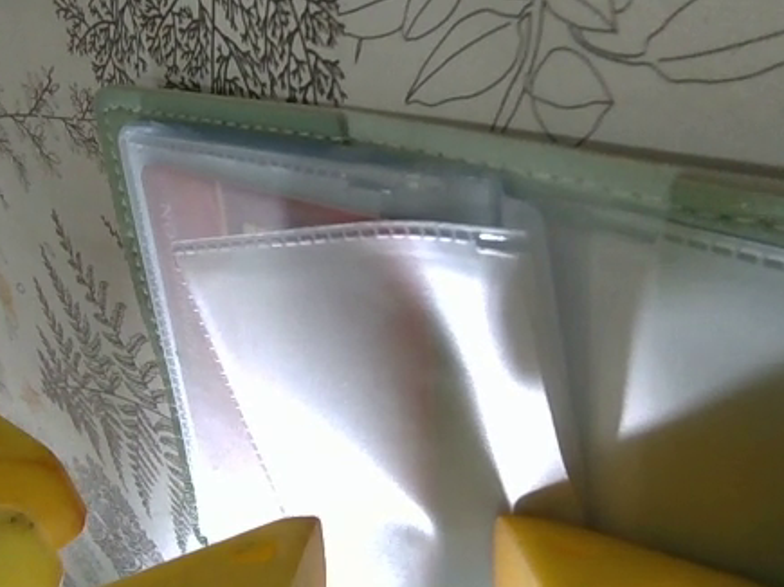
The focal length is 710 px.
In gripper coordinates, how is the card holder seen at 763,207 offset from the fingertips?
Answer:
3 centimetres to the right, 5 centimetres up, 1 centimetre back
